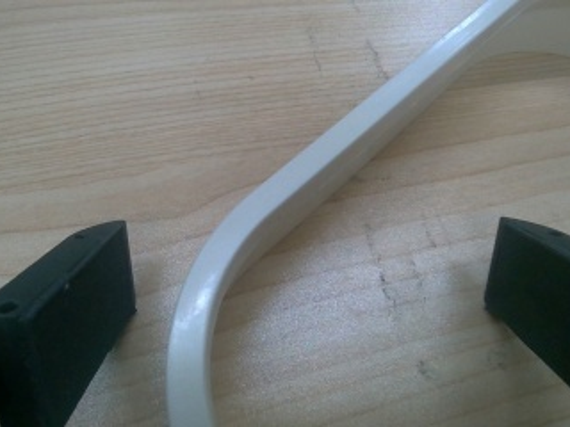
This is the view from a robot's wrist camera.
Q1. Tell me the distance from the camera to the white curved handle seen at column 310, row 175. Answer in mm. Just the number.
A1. 84

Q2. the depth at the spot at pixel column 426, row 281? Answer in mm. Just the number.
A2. 103

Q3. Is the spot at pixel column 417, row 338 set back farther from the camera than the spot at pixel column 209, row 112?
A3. No

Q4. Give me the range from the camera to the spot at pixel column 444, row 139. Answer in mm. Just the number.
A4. 124

